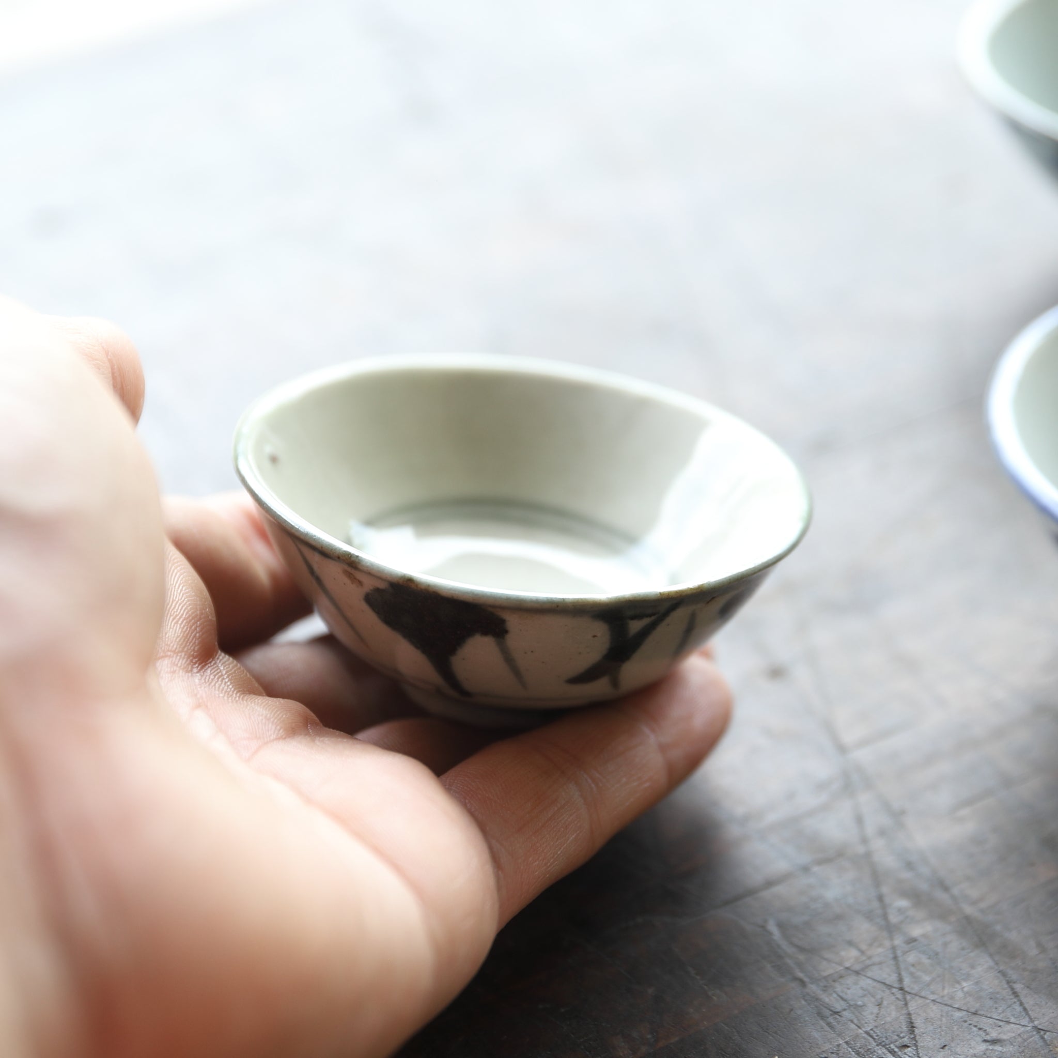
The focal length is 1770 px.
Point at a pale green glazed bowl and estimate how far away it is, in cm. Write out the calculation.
Position in the image: (514, 525)
Endpoints: (244, 482), (785, 555)
Size in pixels = √((785 - 244)² + (555 - 482)²) = 546 px
Physical size ≈ 9.2 cm
Depth = focal length · physical size / size in pixels = 1770 · 9.2 / 546 = 29.8 cm
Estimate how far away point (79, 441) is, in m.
0.221
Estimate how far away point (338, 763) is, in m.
0.242
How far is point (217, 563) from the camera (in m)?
0.286
